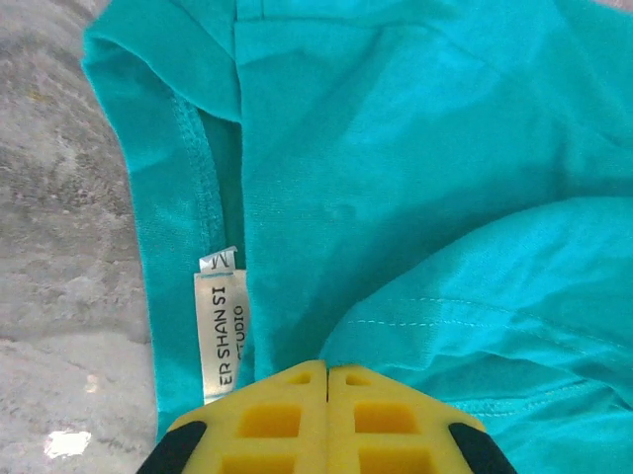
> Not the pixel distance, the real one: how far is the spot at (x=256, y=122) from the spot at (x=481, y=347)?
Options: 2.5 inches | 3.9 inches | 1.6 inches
3.9 inches
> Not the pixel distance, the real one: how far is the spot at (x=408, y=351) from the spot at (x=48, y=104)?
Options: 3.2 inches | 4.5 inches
4.5 inches
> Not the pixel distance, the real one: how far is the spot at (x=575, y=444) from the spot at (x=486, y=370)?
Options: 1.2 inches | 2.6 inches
2.6 inches
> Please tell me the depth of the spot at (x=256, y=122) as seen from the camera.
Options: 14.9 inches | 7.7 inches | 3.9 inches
3.9 inches
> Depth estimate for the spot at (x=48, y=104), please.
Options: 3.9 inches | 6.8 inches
3.9 inches
